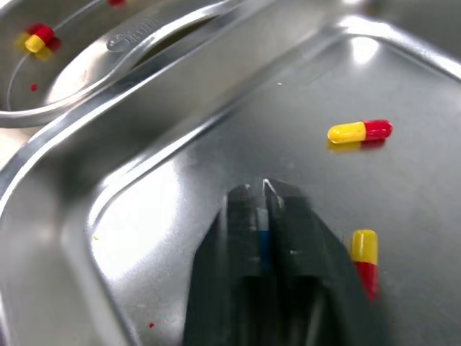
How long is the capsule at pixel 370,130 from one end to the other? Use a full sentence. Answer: Along its longest axis, the capsule at pixel 370,130 measures 2.5 centimeters.
